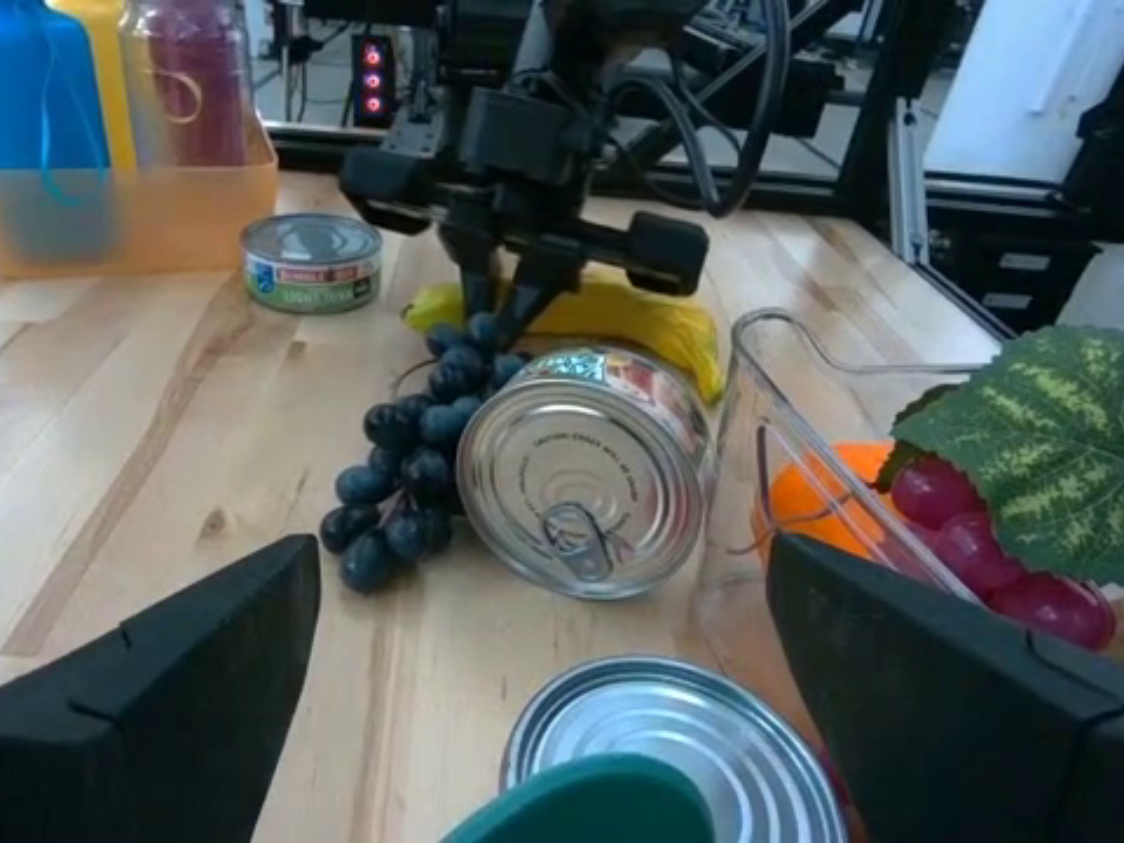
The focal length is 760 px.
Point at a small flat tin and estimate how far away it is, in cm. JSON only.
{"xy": [310, 261], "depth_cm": 44.4}
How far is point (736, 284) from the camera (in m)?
0.558
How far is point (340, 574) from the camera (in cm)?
27.7
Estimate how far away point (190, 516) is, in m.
0.297
